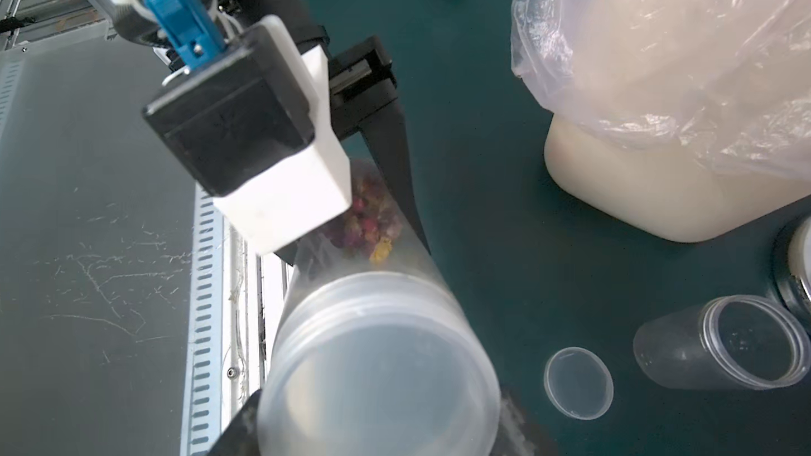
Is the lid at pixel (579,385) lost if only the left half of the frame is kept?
yes
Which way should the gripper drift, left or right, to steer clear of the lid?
left
